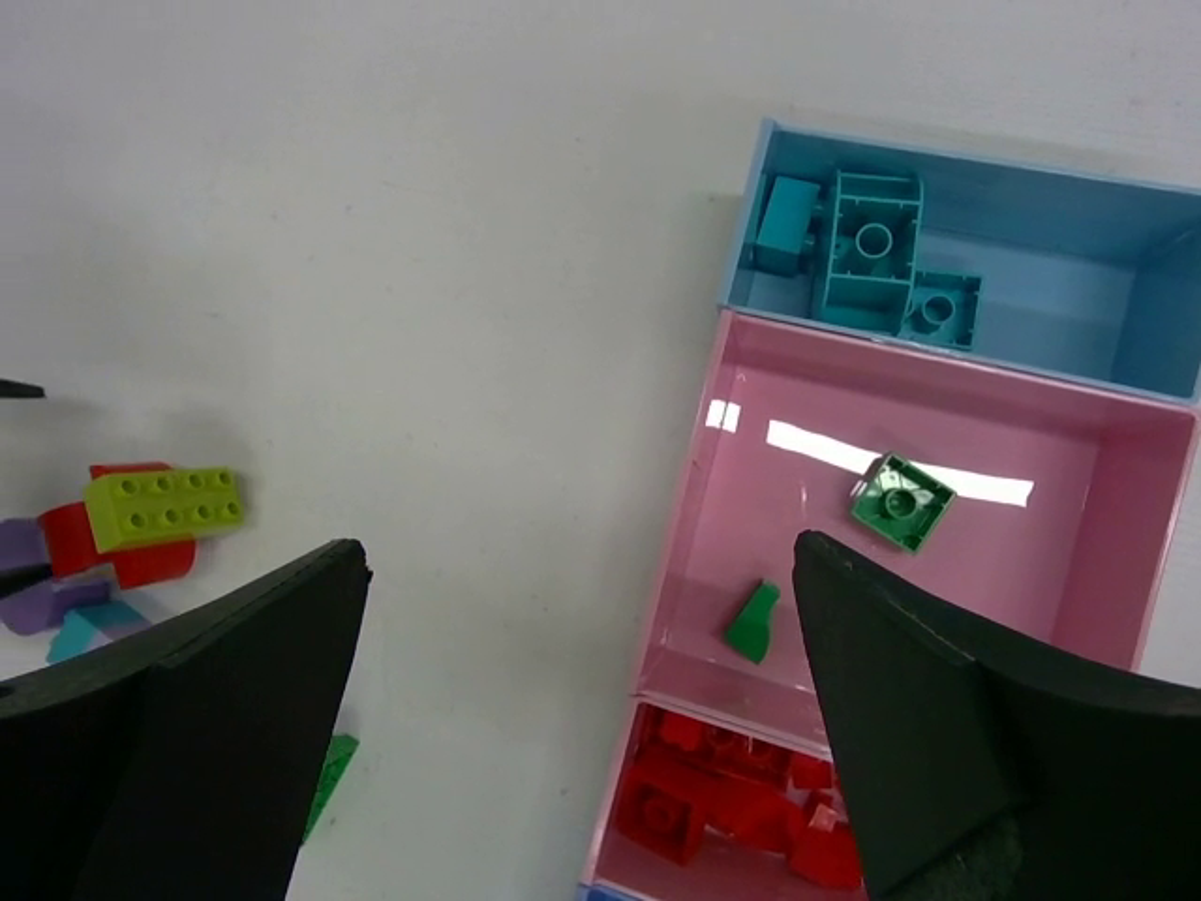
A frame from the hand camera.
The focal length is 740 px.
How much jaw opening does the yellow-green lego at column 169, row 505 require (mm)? 33 mm.
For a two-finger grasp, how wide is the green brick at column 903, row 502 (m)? 0.033 m.
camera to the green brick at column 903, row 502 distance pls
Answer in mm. 315 mm.
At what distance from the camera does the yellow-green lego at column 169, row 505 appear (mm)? 350 mm.
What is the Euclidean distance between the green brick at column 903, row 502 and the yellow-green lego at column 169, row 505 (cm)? 33.6 cm.
